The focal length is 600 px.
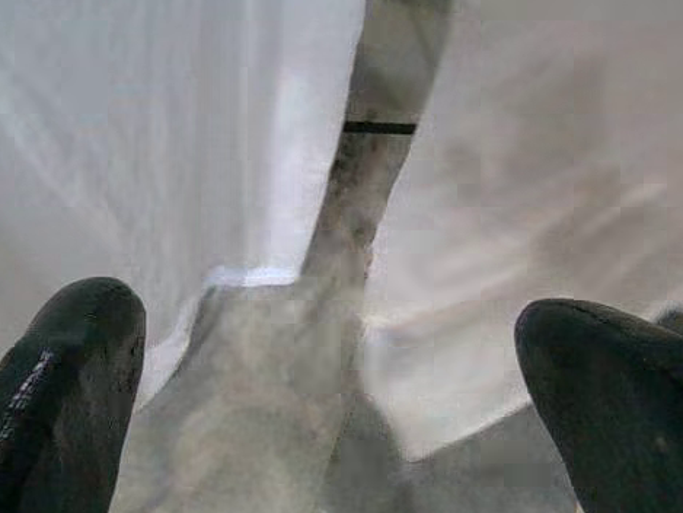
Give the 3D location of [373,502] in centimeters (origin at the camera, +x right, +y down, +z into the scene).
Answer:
(3.7, 29.0, 69.2)

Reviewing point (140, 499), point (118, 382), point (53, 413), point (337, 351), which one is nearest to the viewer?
point (53, 413)

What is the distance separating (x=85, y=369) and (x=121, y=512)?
65.8 centimetres

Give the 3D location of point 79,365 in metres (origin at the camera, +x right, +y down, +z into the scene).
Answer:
(-0.032, 0.013, 0.070)

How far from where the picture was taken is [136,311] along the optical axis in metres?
0.096

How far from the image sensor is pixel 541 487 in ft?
2.426

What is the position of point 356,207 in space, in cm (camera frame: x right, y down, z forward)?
(2.0, -7.4, 90.6)

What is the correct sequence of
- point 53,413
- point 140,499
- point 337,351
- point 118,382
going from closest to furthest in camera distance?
1. point 53,413
2. point 118,382
3. point 140,499
4. point 337,351

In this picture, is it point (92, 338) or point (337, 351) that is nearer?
point (92, 338)

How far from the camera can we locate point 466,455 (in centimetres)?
74.2

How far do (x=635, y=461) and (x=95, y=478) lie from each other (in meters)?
0.070

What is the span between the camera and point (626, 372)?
7.6 centimetres

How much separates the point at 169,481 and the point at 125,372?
639 millimetres

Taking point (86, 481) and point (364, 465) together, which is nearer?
point (86, 481)

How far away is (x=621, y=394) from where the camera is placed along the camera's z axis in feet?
0.254

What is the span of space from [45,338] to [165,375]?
0.678 metres

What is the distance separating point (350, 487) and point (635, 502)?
2.189ft

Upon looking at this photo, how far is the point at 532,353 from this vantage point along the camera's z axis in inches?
3.97

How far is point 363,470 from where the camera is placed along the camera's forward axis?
70.9cm

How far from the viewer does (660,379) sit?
7.1 centimetres

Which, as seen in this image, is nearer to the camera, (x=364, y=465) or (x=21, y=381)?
(x=21, y=381)

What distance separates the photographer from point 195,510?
649 mm
